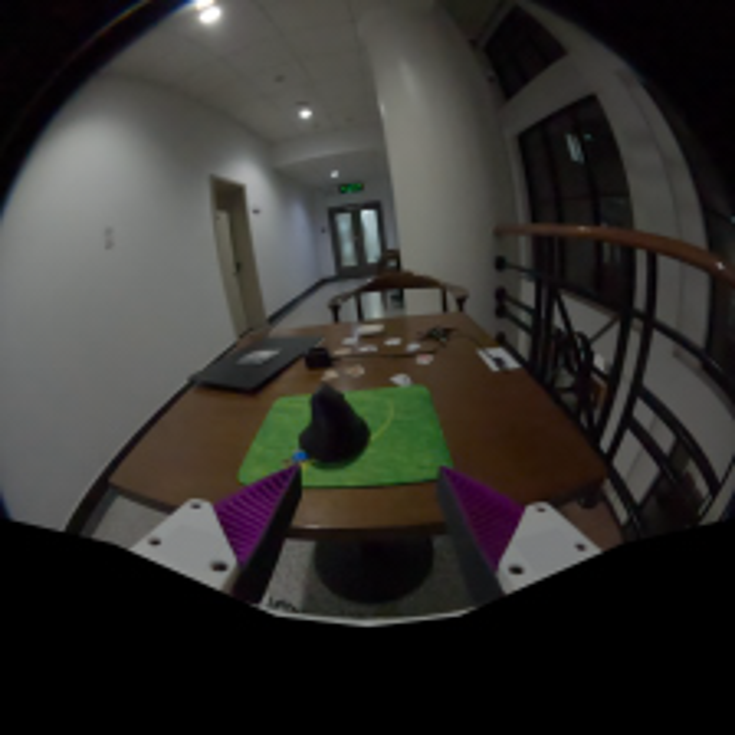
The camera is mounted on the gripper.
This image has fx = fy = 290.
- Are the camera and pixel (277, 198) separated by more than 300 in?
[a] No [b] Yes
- a
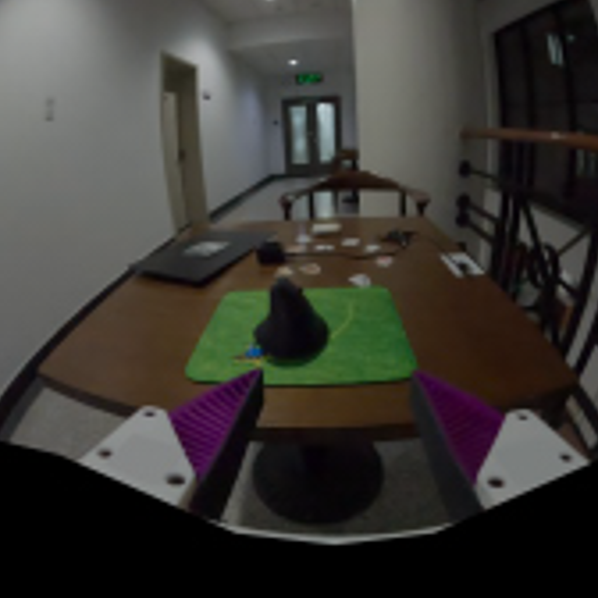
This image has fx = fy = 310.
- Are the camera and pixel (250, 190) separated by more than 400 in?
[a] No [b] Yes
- a
